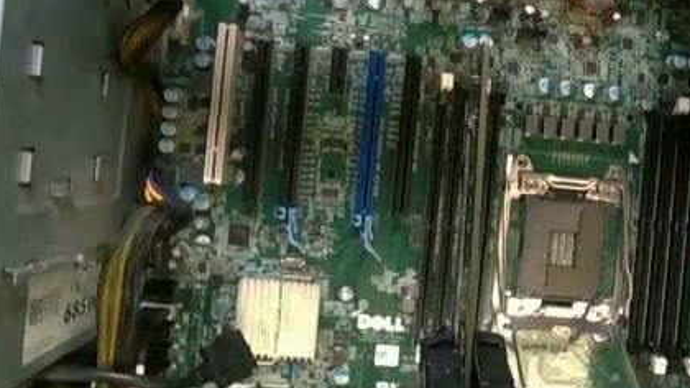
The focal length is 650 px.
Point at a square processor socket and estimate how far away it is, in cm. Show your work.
Position in the image: (564, 232)
Edge pixels: (558, 299), (566, 201)
Size in pixels = √((566 − 558)² + (299 − 201)²) = 98 px
Physical size ≈ 5.7 cm
Distance from the camera = focal length × physical size / size in pixels = 650 × 5.7 / 98 = 37.8 cm
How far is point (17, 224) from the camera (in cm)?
23.0
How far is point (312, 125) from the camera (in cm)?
36.2
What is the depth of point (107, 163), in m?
0.307
